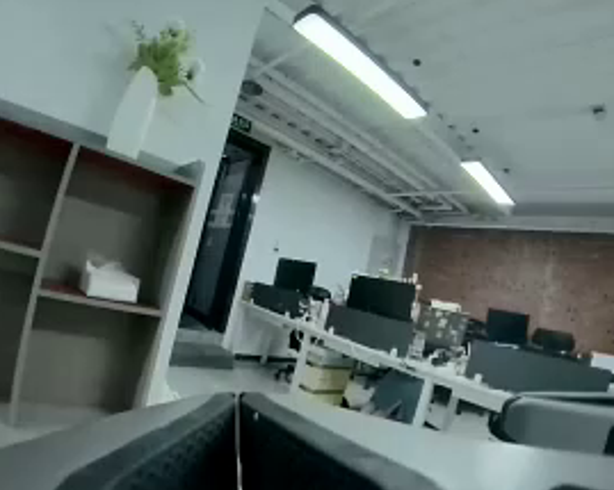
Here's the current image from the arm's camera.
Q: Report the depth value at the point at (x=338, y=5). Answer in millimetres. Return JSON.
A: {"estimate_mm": 1943}
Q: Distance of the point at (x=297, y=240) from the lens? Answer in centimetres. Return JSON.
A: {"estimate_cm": 417.6}
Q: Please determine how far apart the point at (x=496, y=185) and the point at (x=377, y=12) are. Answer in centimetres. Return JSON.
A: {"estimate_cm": 226.0}
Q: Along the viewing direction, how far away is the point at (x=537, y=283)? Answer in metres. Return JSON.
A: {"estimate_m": 4.203}
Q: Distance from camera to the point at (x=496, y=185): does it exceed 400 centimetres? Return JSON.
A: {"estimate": false}
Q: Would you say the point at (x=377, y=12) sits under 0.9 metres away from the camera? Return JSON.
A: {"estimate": false}
